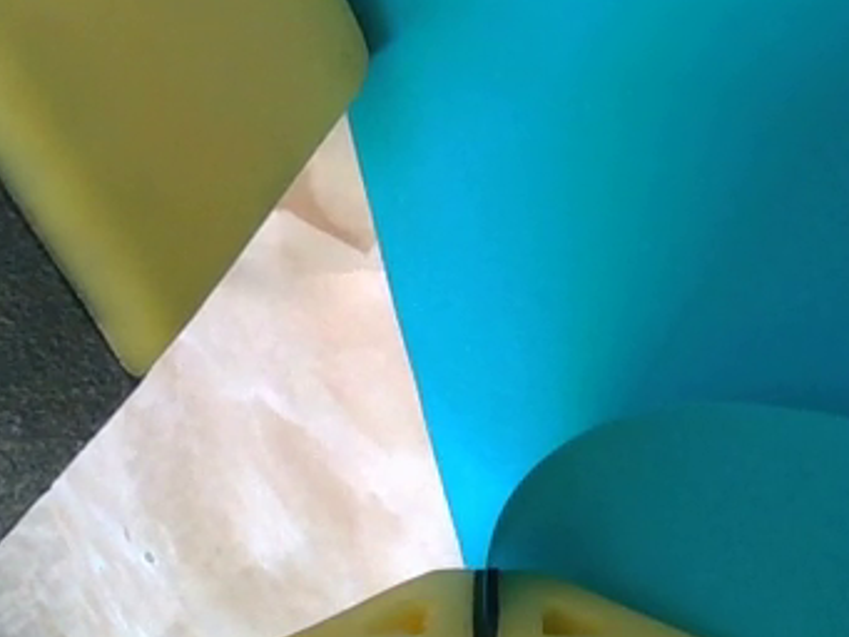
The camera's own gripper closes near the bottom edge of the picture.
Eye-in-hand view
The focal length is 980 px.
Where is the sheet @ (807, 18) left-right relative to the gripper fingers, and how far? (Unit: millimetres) Right by 22 mm.
